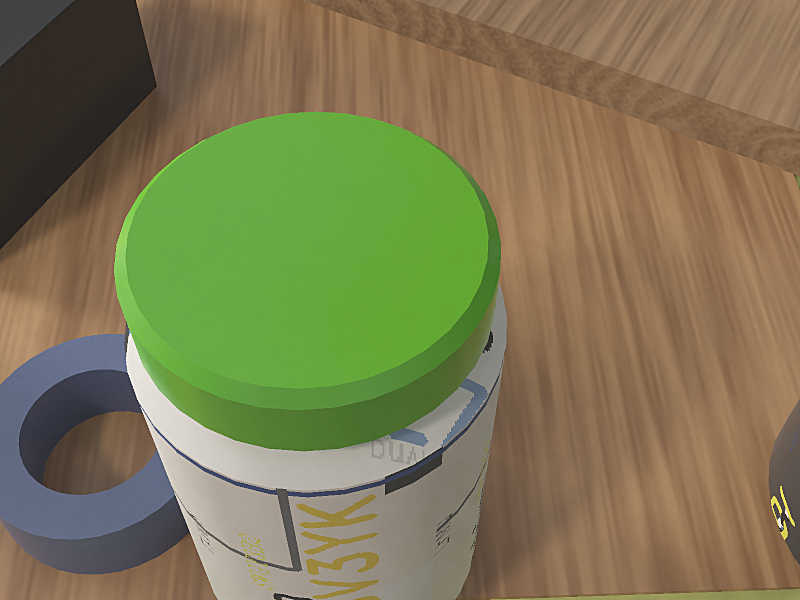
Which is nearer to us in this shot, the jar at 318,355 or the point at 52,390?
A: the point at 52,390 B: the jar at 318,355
B
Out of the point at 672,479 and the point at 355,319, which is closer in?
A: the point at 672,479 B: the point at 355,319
B
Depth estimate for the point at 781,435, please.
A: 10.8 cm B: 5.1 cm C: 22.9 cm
C
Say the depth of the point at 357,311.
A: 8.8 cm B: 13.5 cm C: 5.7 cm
B
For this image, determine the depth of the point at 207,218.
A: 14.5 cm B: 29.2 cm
A
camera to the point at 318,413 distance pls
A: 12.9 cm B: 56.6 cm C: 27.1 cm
A
